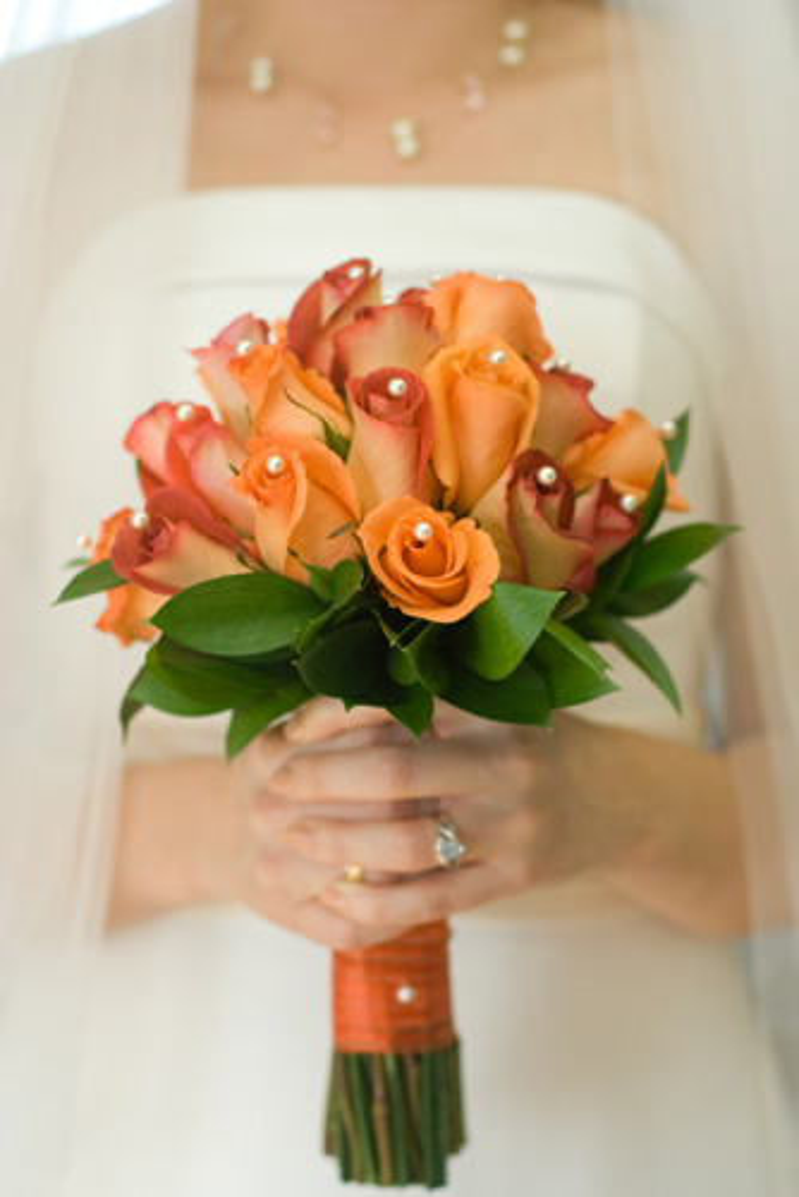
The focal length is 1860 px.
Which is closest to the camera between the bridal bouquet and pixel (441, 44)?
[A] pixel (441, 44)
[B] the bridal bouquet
[B]

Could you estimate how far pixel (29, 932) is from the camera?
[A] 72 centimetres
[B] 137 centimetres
[A]

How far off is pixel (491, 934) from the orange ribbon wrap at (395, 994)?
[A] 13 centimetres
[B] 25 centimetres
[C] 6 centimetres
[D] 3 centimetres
[A]

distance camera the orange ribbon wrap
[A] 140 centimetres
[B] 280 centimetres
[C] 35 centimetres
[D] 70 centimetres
[D]

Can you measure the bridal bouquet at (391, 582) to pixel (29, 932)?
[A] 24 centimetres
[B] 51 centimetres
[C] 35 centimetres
[A]

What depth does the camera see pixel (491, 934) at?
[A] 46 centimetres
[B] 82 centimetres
[B]

